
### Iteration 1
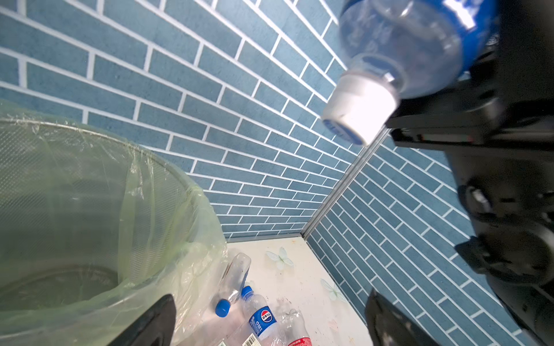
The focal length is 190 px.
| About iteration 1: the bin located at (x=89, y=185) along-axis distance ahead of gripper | 0.223 m |

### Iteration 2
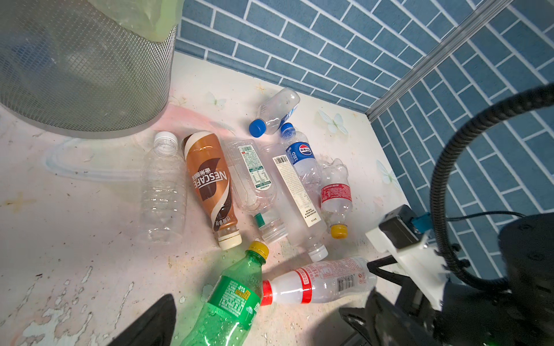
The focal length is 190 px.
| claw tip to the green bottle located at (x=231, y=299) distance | 0.145 m |
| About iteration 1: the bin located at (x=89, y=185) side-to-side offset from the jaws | 0.285 m left |
